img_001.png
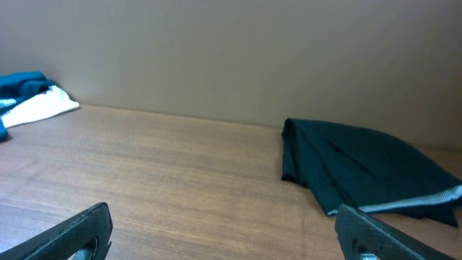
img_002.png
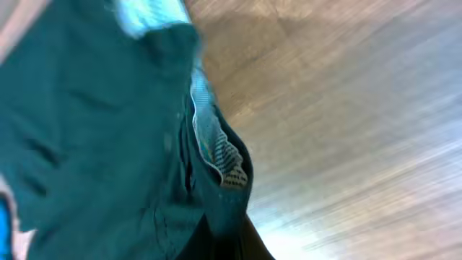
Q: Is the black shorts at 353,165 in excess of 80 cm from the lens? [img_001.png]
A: No
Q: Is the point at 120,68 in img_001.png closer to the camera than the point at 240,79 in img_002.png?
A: No
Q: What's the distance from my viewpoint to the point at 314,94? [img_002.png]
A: About 24.0 cm
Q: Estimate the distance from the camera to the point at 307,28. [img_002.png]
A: About 23.6 cm
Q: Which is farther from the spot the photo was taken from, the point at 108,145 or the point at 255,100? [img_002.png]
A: The point at 108,145
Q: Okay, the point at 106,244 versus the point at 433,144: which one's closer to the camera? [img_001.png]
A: The point at 106,244
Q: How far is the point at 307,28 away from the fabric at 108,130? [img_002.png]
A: About 27.6 cm
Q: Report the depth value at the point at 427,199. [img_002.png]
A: About 21.4 cm
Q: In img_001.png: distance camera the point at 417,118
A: About 55.4 cm
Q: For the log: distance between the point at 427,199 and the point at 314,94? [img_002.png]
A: About 14.1 cm
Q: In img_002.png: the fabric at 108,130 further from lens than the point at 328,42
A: Yes
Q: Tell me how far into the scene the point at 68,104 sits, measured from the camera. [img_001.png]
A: About 65.6 cm
